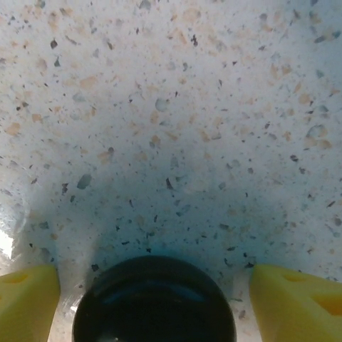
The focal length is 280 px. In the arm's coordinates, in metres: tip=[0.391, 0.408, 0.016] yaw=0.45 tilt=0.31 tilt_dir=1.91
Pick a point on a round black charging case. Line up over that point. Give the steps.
Round black charging case: at (155, 300)
Spot straight below the gripper: (152, 277)
Error right in the picture ≈ 0.000 m
Error up in the picture ≈ 0.002 m
Picture right, in the arm's axes = (cos(yaw), sin(yaw)) = (cos(0.45), sin(0.45)) = (0.900, 0.435)
Picture up, in the arm's axes = (-sin(yaw), cos(yaw)) = (-0.435, 0.900)
Move = error right × picture right + error up × picture up = 0.000 × (0.900, 0.435) + 0.002 × (-0.435, 0.900) = (-0.001, 0.002) m
Target = tip + move = (0.391, 0.408) + (-0.001, 0.002) = (0.390, 0.410) m
Distance to move = √((-0.001)² + 0.002²) = 0.002 m
Lined up to begin with (within 0.02 m)? 0.002 < 0.02, so yes
